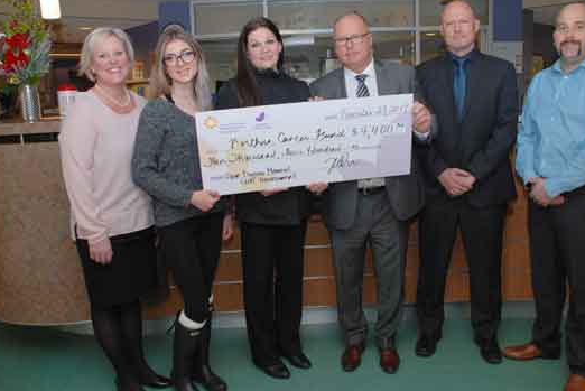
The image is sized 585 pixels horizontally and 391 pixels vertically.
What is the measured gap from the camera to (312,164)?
2.36 meters

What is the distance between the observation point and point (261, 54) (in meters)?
2.33

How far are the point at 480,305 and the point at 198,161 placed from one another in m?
1.54

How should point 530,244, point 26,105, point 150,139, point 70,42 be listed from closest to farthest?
point 150,139, point 530,244, point 26,105, point 70,42

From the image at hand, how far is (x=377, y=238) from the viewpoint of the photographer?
8.65 feet

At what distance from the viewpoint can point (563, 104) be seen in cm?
228

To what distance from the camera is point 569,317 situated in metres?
2.47

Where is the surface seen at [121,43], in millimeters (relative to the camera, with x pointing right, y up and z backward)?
(-686, 612, -2250)

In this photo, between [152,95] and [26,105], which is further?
[26,105]

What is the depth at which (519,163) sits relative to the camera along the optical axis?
8.30 ft

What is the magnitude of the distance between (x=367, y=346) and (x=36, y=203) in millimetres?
1857

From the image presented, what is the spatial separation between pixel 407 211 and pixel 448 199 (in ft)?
0.74

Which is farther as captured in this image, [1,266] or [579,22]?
[1,266]

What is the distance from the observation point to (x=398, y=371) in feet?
8.83

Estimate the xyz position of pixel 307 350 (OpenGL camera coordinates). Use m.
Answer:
(0.08, -0.83, -2.98)

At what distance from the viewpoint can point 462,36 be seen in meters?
2.47

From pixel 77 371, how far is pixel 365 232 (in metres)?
1.66

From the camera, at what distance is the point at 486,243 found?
2.63 metres

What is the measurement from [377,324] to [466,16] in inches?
60.1

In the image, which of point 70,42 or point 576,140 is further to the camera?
point 70,42

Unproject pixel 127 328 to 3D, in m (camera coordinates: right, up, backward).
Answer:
(-0.75, -0.61, -2.56)

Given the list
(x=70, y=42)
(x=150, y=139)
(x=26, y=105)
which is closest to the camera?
(x=150, y=139)

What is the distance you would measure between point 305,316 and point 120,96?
173 cm
